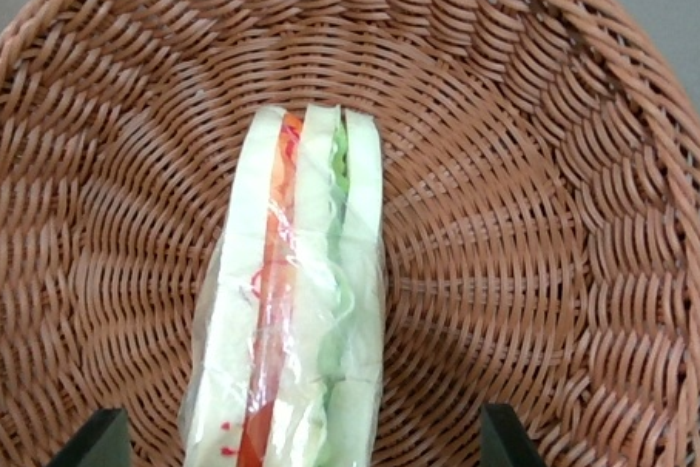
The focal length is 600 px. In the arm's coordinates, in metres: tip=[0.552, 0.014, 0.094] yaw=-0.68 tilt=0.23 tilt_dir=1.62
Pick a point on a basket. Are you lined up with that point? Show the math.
Basket: at (562, 247)
Spot straight below the gripper: (301, 386)
Error right in the image ~ 0.086 m
Error up in the image ~ 0.031 m
Image right, in the arm's axes = (cos(yaw), sin(yaw)) = (cos(-0.68), sin(-0.68)) = (0.778, -0.629)
Image up, in the arm's axes = (-sin(yaw), cos(yaw)) = (0.629, 0.778)
Move = error right * image right + error up * image up = 0.086 * (0.778, -0.629) + 0.031 * (0.629, 0.778) = (0.086, -0.030) m
New position = tip + move = (0.552, 0.014) + (0.086, -0.030) = (0.638, -0.016) m
Length of the move = sqrt(0.086**2 + (-0.030)**2) = 0.091 m
Lined up (within 0.02 m)? 0.091 >= 0.02, so no
